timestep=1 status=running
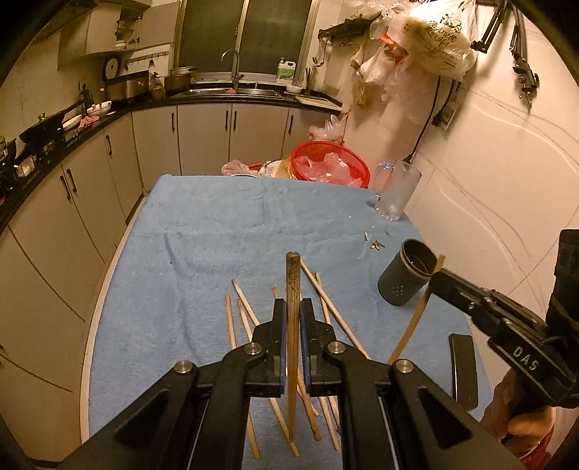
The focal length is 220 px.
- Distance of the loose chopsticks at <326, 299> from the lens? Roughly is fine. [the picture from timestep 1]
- About 14in.
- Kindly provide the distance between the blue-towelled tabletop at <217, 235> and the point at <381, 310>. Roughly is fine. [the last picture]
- About 13in.
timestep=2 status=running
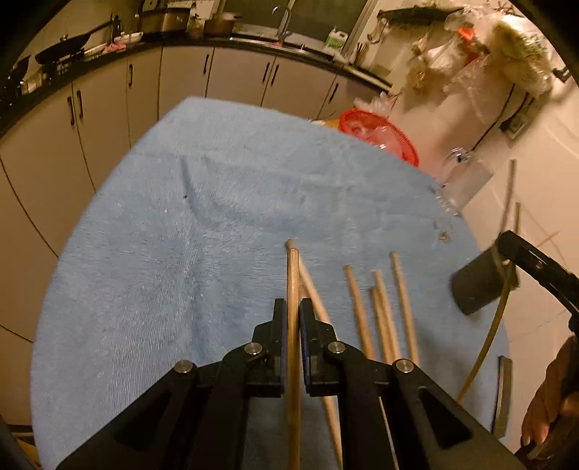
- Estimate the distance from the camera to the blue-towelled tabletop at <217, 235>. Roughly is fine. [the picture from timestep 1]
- About 16in.
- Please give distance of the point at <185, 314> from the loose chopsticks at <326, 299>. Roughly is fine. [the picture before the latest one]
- About 9in.
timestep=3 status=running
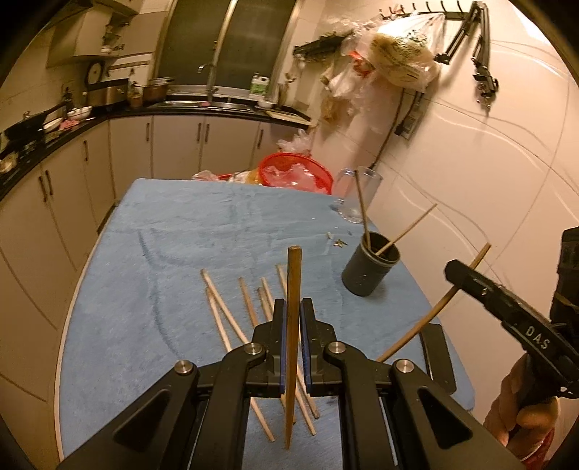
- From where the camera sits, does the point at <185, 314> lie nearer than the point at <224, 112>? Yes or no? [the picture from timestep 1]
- Yes.
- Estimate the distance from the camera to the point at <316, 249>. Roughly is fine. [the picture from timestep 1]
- About 17in.
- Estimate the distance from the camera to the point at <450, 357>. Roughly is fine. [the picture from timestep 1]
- About 12in.
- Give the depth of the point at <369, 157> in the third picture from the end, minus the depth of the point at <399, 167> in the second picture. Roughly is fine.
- 21in.
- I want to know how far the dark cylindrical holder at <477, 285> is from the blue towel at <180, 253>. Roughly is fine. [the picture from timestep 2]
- About 14in.
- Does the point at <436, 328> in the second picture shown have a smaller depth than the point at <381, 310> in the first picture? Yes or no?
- Yes.
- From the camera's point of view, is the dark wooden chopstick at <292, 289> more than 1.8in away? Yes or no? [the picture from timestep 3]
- Yes.
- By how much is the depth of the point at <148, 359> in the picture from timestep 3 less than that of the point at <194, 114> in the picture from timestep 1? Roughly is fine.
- 36in.
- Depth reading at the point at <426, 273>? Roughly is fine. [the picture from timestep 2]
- About 10in.
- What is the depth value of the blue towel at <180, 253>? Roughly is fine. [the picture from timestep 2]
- About 7in.
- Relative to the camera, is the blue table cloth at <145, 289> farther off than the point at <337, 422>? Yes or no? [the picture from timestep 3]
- Yes.
